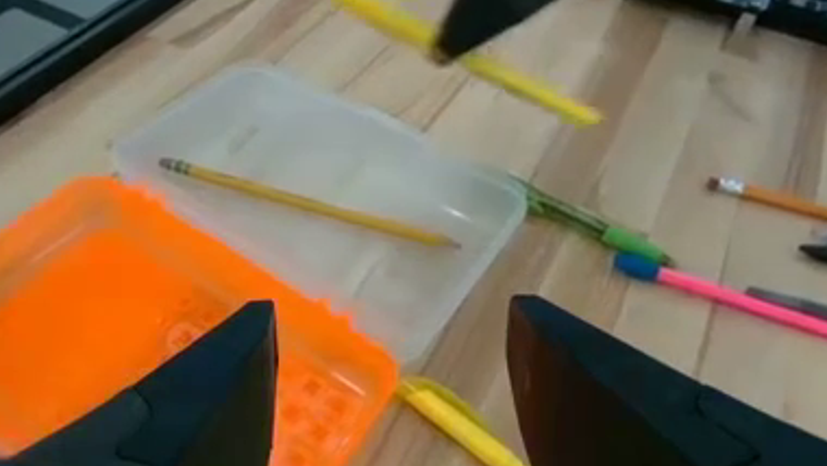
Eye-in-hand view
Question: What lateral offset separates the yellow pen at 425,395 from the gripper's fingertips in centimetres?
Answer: right by 3.2 centimeters

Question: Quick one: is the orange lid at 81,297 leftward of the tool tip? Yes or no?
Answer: yes

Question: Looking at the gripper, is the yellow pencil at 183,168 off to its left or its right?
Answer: left

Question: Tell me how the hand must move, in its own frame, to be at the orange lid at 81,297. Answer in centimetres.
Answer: left by 14.7 centimeters / down by 11.7 centimeters / forward by 24.0 centimeters

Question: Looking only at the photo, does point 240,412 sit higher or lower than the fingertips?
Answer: lower

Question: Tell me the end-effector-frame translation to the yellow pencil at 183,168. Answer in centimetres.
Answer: left by 10.7 centimeters / down by 7.2 centimeters / forward by 32.8 centimeters

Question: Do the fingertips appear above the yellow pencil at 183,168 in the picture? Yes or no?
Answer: no

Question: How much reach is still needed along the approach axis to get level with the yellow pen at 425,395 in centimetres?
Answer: approximately 19.3 centimeters

